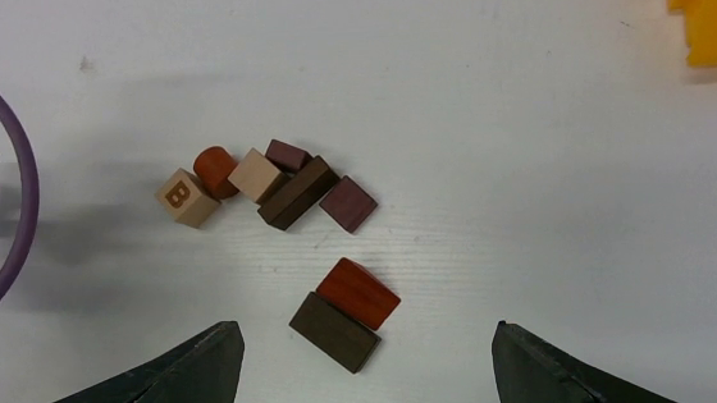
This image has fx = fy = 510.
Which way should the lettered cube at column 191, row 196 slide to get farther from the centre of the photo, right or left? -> left
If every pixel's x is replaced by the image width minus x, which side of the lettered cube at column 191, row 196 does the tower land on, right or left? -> left
